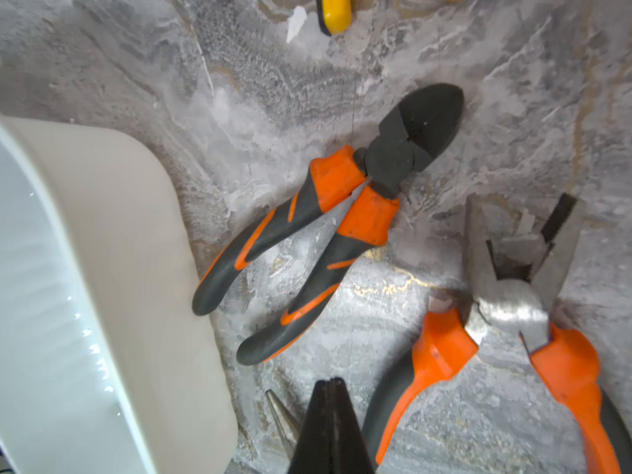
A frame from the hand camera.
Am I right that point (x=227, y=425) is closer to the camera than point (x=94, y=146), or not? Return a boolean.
false
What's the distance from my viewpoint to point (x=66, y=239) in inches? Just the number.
4.2
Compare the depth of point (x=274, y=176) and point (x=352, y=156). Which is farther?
point (x=274, y=176)
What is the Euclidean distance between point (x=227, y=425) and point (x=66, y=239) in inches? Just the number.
5.7
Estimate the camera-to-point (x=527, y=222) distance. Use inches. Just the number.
4.0
